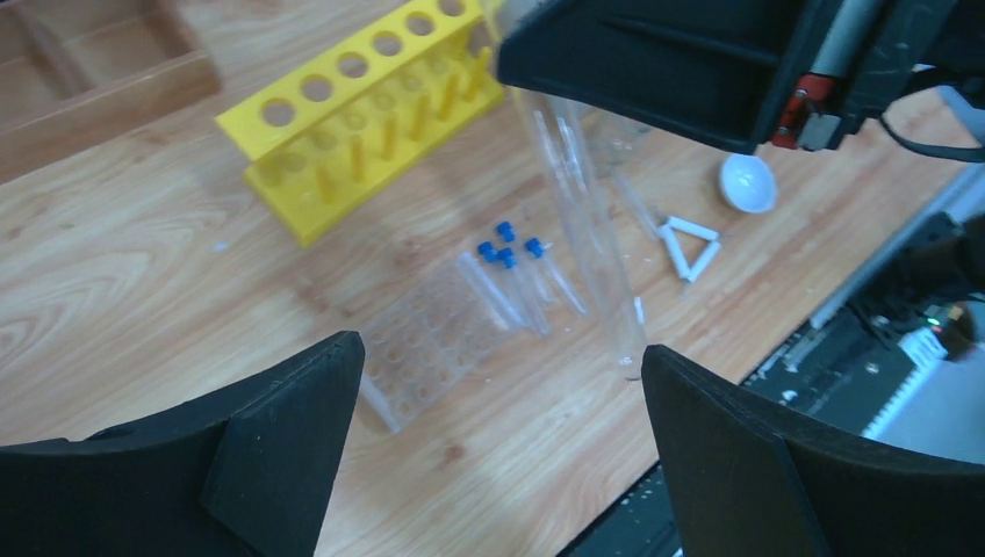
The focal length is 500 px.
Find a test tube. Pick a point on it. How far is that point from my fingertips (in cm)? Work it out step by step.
Where the fingertips would meet: pixel (499, 346), depth ≈ 14.9 cm
Test tube: pixel (538, 250), depth ≈ 44.7 cm
Ahead = object depth − fingertip depth = 44.7 − 14.9 = 29.8 cm
Right of the fingertips ≈ 3.4 cm
Down from the fingertips ≈ -4.8 cm
Distance = √(ahead² + right² + down²) = √(29.8² + 3.4² + (-4.8)²) = 30.4 cm
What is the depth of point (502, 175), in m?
0.465
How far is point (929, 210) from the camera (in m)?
0.591
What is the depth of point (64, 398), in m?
0.345
